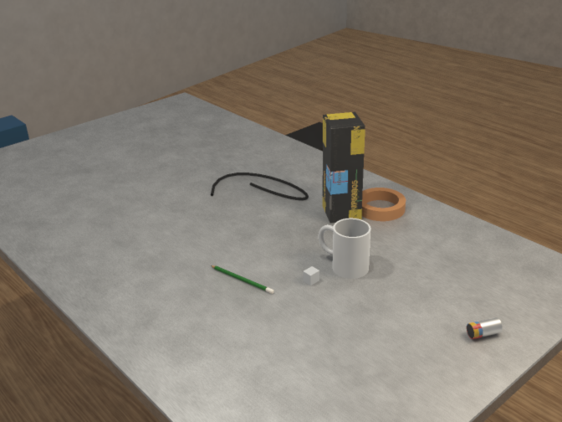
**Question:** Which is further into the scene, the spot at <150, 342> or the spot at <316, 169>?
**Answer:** the spot at <316, 169>

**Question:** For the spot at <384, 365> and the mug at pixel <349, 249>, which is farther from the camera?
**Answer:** the mug at pixel <349, 249>

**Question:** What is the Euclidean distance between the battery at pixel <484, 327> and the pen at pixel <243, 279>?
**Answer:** ~428 mm

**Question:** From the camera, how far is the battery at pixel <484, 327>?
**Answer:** ~1070 mm

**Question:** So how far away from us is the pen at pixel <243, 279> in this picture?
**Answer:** ~1227 mm

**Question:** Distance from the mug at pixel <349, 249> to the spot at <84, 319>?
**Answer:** ~475 mm

